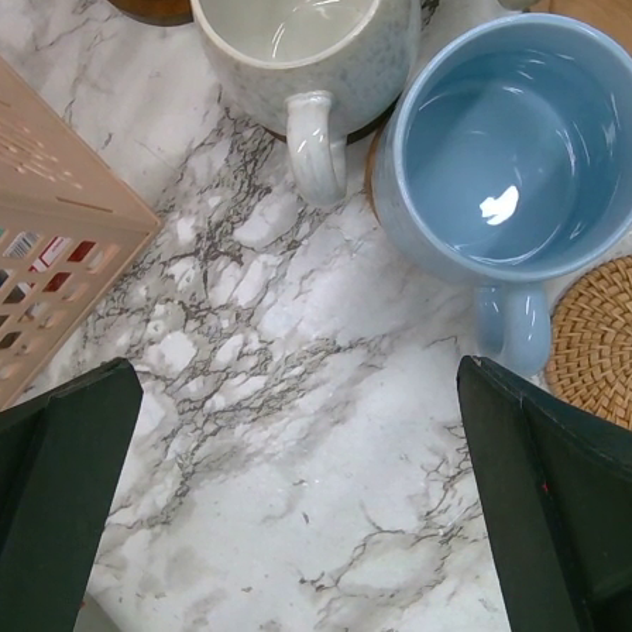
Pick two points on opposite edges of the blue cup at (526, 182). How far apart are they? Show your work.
True span ≈ 8.8 cm
Edge pixels: (401, 103), (618, 240)
Span in the image = √((618 − 401)² + (240 − 103)²) = 257 px
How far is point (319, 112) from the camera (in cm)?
21.3
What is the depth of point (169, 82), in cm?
31.2
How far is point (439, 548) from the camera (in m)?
0.288
